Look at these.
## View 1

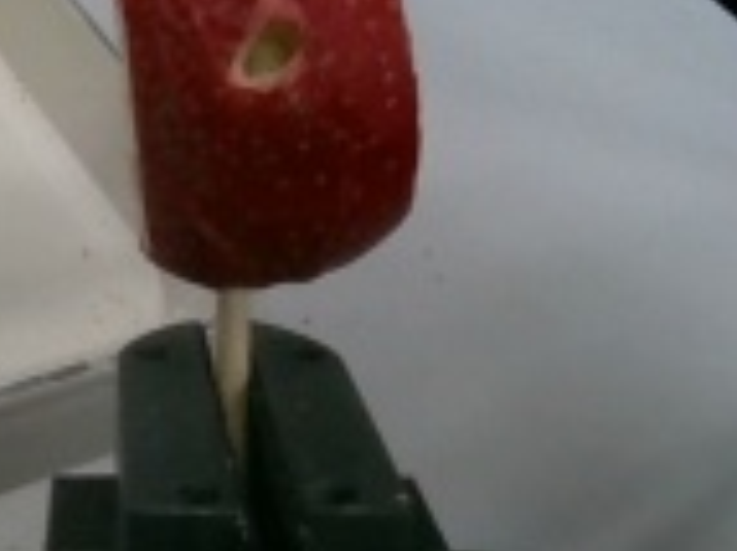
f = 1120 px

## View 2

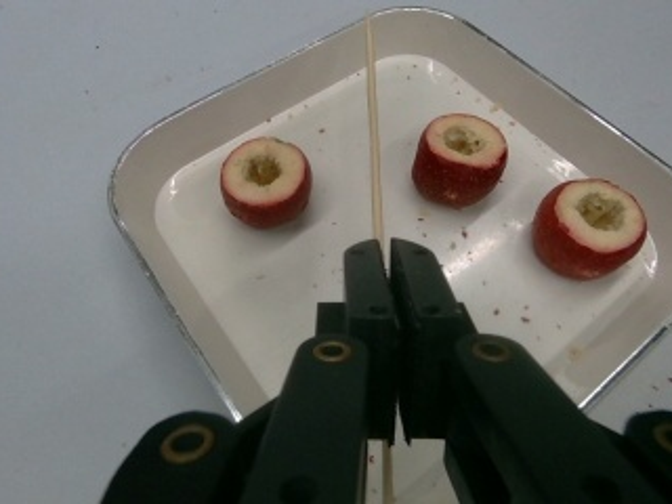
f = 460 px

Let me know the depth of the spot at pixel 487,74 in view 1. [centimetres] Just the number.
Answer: 32.8
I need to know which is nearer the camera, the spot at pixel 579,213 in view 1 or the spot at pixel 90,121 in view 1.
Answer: spot at pixel 90,121 in view 1
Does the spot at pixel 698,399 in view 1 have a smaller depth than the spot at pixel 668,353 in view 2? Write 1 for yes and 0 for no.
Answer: 0
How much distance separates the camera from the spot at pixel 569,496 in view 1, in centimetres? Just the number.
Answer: 21.7
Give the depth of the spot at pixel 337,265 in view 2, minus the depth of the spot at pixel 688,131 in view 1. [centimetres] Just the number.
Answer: -22.2
